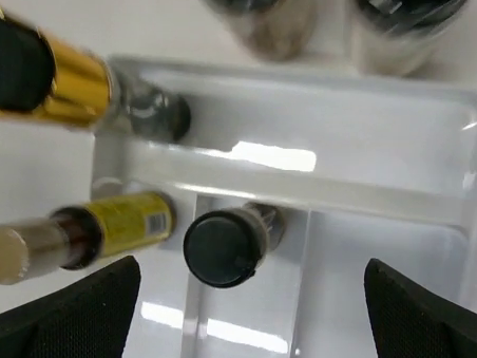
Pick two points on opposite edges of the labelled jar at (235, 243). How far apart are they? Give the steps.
Actual size ≈ 3.8 cm
Edge pixels: (228, 210), (244, 281)
Apparent size = √((244 - 228)² + (281 - 210)²) = 73 px
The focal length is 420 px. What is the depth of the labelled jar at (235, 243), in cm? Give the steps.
Depth = focal length · actual size / apparent size = 420 · 3.8 / 73 = 21.9 cm
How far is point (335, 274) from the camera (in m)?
0.312
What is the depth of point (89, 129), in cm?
22.0
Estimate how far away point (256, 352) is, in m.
0.328
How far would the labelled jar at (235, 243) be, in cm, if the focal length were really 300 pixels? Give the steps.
Depth = focal length · actual size / apparent size = 300 · 3.8 / 73 = 15.6 cm
